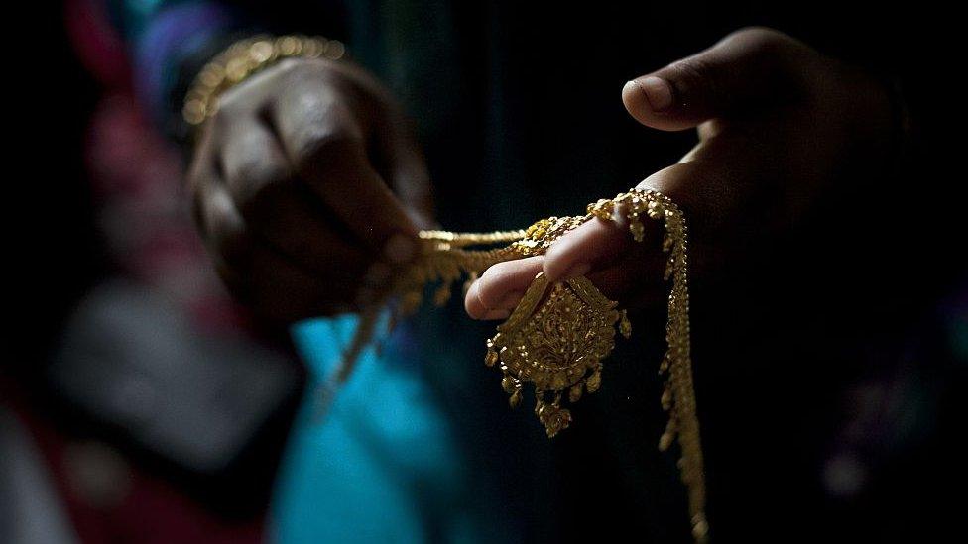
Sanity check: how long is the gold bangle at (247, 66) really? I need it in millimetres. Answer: 65 mm
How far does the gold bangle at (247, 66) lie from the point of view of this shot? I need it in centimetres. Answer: 39.8 cm
